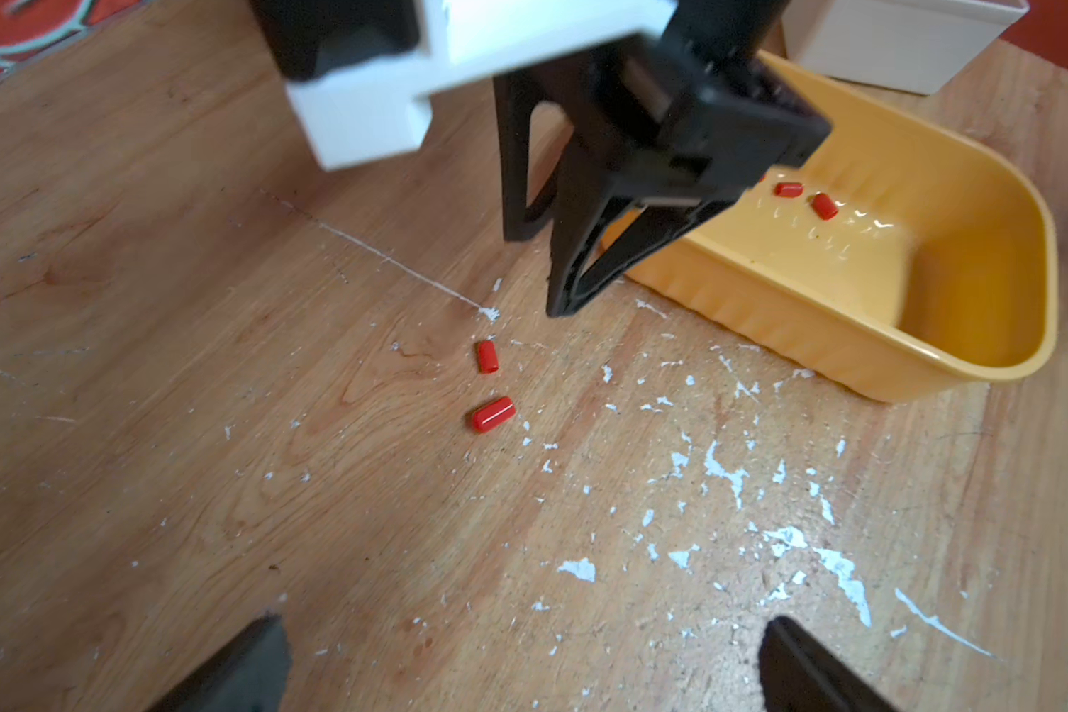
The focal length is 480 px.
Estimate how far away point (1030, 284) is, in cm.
26.4
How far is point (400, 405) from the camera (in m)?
0.26
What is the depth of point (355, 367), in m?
0.26
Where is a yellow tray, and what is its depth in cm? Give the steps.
Position in the image: (903, 295)
Endpoints: (812, 368), (932, 125)
Apparent size = sqrt((932 - 812)^2 + (368 - 125)^2) = 271 px
Actual size: about 16.9 cm
Distance = focal length * actual size / apparent size = 480 * 16.9 / 271 = 29.9 cm
